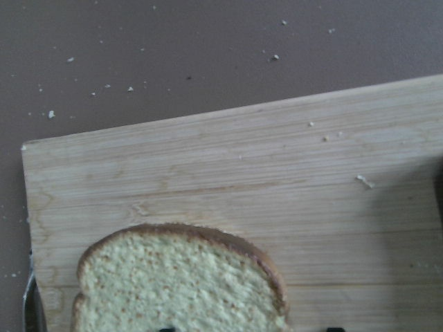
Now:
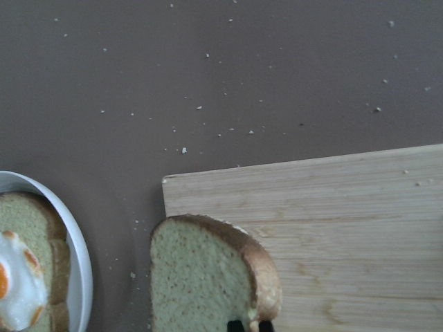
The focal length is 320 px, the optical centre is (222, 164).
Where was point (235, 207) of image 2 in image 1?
[108, 179]
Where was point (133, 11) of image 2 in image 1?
out of view
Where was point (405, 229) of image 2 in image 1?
[310, 196]
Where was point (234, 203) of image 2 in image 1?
[107, 174]
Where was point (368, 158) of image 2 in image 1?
[266, 109]
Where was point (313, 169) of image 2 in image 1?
[202, 125]
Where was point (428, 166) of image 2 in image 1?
[334, 115]
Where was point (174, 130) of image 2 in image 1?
[41, 88]
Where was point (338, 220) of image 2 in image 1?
[232, 189]
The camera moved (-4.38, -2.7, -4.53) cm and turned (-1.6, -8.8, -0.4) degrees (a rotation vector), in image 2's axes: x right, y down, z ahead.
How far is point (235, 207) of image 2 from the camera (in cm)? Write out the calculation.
Same point in image 1: (108, 179)
Lens distortion: small
Without the rotation = (108, 179) rotated by (1.6, 8.8, 0.4) degrees = (161, 169)
Parallax in x = 161 − 235 = -74 px
Pixels from centre = 161 − 222 = -61 px
Depth = (focal length × move right − pixels from centre × move ahead) / parallax = (320 × (-4.38) − (-61) × (-4.53)) / (-74) = (-1401.6 − 276.33) / (-74) = -1677.93 / (-74) = 22.7 cm
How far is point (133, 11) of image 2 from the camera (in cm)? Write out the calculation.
Same point in image 1: out of view, so can't triangulate
Depth ≈ 27.8 cm
